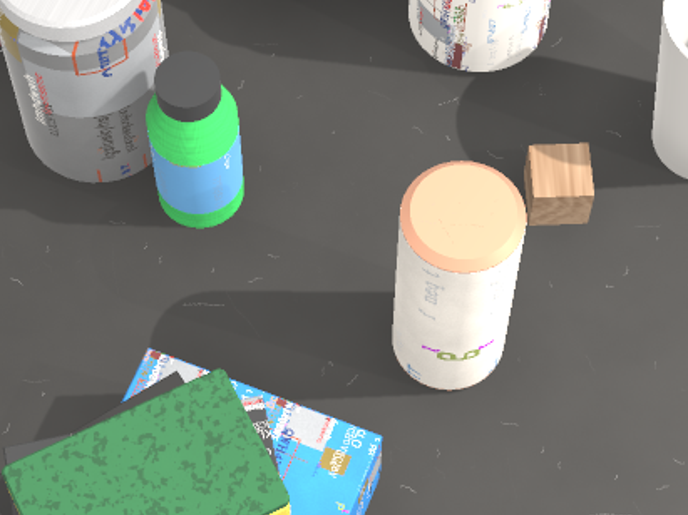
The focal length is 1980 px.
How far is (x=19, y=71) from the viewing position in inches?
35.74

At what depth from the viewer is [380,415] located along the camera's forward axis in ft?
3.060

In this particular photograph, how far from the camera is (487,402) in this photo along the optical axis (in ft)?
3.071

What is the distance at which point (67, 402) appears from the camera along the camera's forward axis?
36.81 inches

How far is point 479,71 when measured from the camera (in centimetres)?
101.0

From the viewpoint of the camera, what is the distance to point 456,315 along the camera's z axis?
859mm

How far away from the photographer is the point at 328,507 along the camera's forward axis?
0.857 metres

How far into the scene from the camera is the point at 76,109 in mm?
918

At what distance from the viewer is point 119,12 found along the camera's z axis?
0.868 meters
